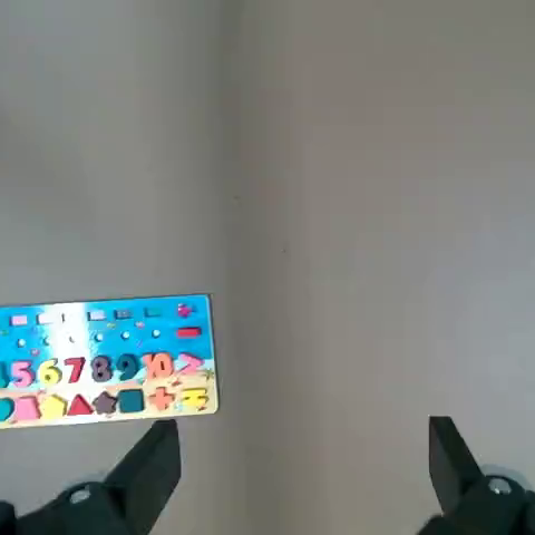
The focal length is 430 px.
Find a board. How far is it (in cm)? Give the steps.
Location: (113, 359)
Endpoints: (88, 302), (96, 422)
Size in the image = √((96 - 88)² + (422 - 302)²) = 120 px
Actual size ≈ 17.9 cm
Distance = focal length · actual size / size in the image = 430 · 17.9 / 120 = 64.1 cm
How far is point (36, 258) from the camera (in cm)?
61.6
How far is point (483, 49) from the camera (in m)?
0.61
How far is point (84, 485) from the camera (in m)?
0.10
